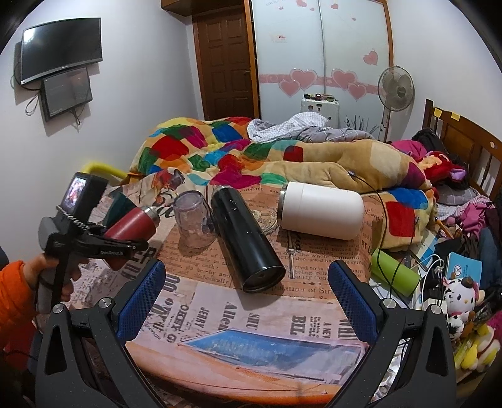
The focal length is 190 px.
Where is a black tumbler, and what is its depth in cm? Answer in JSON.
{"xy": [259, 268], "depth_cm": 22.8}
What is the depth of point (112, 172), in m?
1.264
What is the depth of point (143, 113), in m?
1.580
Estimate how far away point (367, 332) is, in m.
0.062
